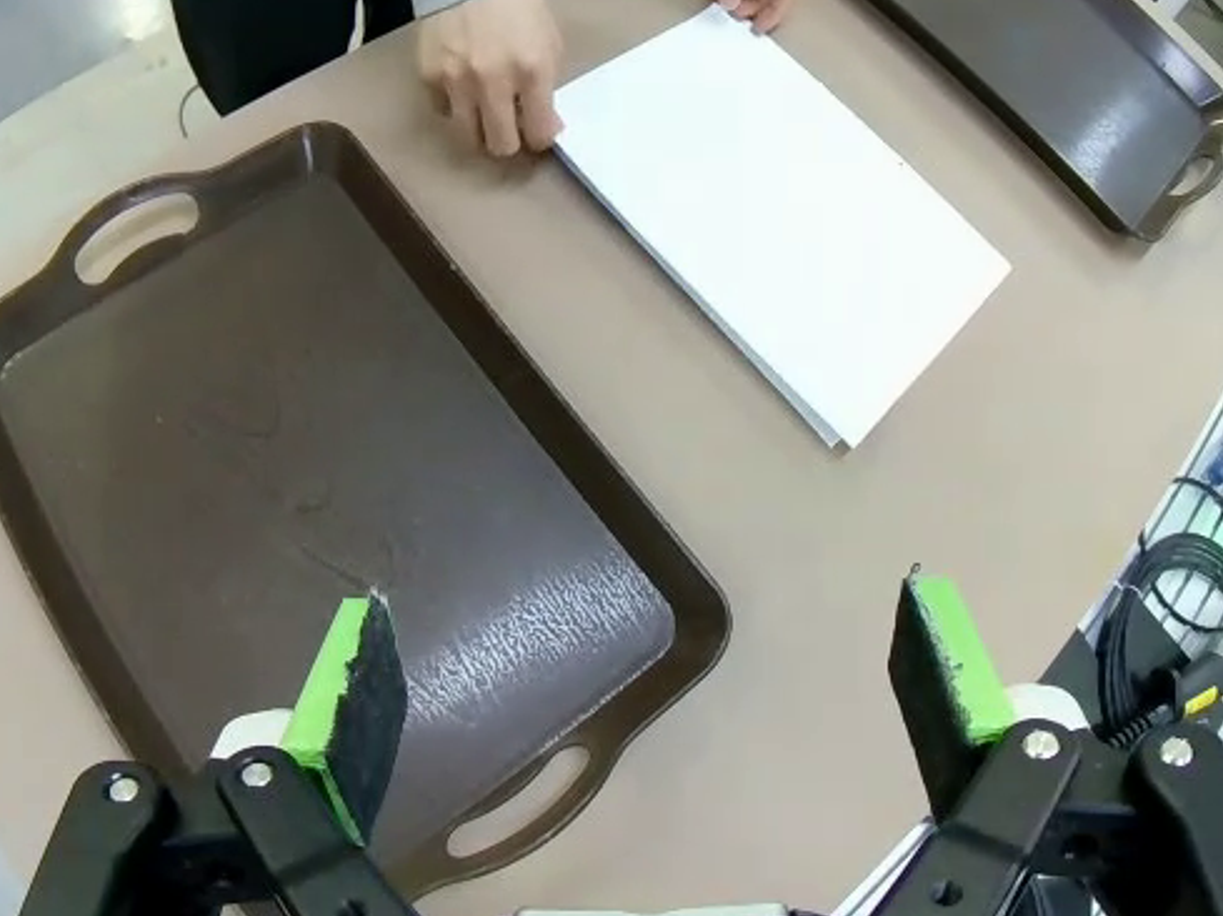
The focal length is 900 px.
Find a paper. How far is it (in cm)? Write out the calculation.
Pixel: (826, 259)
Opposite edges: (621, 56), (929, 364)
Size in pixels = sqrt((929 - 621)^2 + (364 - 56)^2) = 436 px
Physical size ≈ 30.0 cm
Distance from the camera = focal length * physical size / size in pixels = 900 * 30.0 / 436 = 61.9 cm
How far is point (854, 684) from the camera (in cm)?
46.1
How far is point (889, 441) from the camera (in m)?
0.530
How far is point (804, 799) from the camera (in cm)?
42.8
